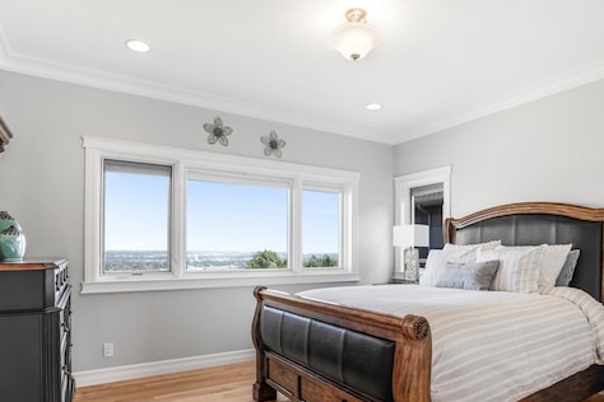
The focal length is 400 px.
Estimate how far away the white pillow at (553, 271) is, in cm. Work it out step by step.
Endpoints: (555, 244), (542, 292)
Physical span ≈ 39.6 cm
Span in the image = √((555 - 542)² + (292 - 244)²) = 50 px
Depth = focal length · physical span / span in the image = 400 · 39.6 / 50 = 316.8 cm
